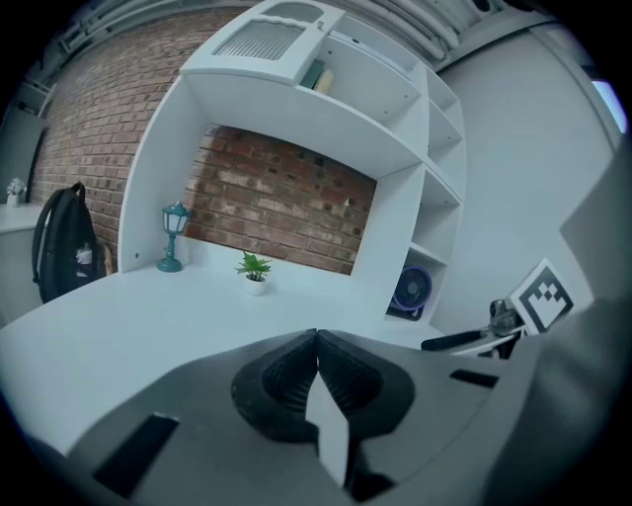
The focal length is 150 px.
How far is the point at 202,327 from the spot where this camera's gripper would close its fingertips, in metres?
0.244

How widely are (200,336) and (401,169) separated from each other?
0.704 m

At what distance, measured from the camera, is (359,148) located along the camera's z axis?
0.422m

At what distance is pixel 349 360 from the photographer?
0.071 m

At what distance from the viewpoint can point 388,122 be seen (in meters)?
0.522

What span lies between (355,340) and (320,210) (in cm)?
60.4

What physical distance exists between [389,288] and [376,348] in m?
0.387

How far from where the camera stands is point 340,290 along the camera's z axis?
0.625 m

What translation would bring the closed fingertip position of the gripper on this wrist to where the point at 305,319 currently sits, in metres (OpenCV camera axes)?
(-0.036, 0.109, 0.242)

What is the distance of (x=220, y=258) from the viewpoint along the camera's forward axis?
48.3 centimetres

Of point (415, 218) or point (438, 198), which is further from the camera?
point (438, 198)

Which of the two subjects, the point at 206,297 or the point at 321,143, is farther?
the point at 321,143

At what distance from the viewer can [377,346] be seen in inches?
3.04

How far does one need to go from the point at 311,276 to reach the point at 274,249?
19.4 cm

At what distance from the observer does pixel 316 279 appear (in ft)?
1.943

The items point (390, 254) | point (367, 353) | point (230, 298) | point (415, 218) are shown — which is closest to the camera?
point (367, 353)

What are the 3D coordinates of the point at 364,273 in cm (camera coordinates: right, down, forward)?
(18.0, 7.1, 54.3)

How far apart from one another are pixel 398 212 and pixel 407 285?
24.7cm

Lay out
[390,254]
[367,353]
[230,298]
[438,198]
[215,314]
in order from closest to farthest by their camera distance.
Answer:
[367,353] → [215,314] → [230,298] → [390,254] → [438,198]

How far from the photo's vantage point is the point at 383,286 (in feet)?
1.434

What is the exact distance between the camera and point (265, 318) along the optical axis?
1.005ft

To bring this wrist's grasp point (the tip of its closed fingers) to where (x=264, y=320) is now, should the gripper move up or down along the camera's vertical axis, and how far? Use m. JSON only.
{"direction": "down", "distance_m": 0.090}

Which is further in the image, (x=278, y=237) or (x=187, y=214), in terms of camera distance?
(x=278, y=237)

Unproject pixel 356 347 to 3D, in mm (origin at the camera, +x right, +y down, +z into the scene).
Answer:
(23, 54, 76)

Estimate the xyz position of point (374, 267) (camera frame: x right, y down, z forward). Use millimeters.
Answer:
(200, 45, 498)

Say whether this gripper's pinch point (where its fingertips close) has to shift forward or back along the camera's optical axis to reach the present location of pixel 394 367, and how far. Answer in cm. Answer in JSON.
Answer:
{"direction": "back", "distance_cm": 5.5}

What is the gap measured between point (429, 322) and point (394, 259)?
0.364 m
